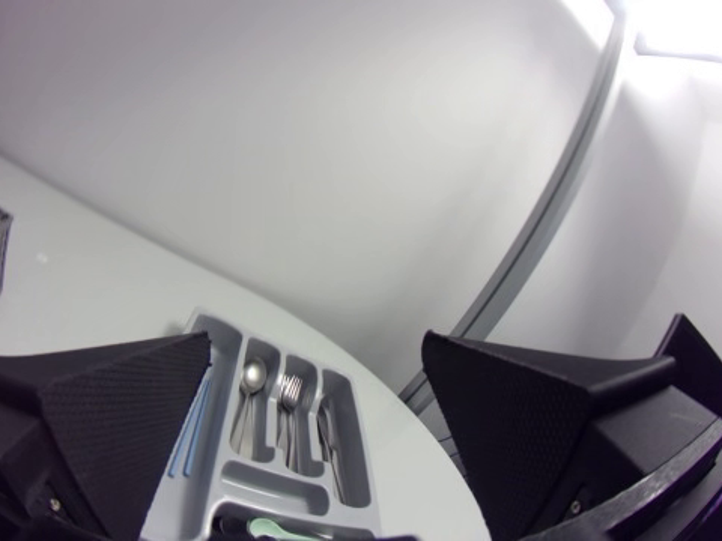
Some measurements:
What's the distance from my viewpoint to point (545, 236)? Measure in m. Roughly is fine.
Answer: about 0.61 meters
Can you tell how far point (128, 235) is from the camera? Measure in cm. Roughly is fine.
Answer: about 61 centimeters
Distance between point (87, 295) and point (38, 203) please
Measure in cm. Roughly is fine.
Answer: about 31 centimeters
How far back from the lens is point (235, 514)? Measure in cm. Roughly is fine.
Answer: about 25 centimeters
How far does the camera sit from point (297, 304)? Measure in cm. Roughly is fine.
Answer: about 84 centimeters
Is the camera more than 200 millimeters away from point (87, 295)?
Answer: yep
